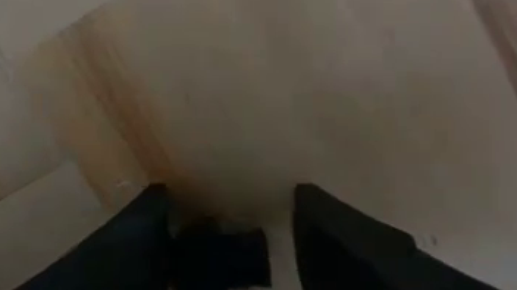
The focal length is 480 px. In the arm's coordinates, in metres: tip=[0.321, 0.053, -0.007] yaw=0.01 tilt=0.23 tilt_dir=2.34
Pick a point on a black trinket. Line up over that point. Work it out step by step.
Black trinket: at (218, 262)
Where the gripper would land: (242, 210)
Offset right in the picture ≈ -0.004 m
Offset up in the picture ≈ -0.007 m
Picture right, in the arm's axes = (cos(yaw), sin(yaw)) = (cos(0.01), sin(0.01)) = (1.000, 0.010)
Picture up, in the arm's axes = (-sin(yaw), cos(yaw)) = (-0.010, 1.000)
Move = offset right × picture right + offset up × picture up = -0.004 × (1.000, 0.010) + (-0.007) × (-0.010, 1.000) = (-0.004, -0.007) m
New position = tip + move = (0.321, 0.053) + (-0.004, -0.007) = (0.317, 0.046) m
Length of the move = √((-0.004)² + (-0.007)²) = 0.008 m
Lined up before moving (within 0.02 m)? 0.008 < 0.02, so yes
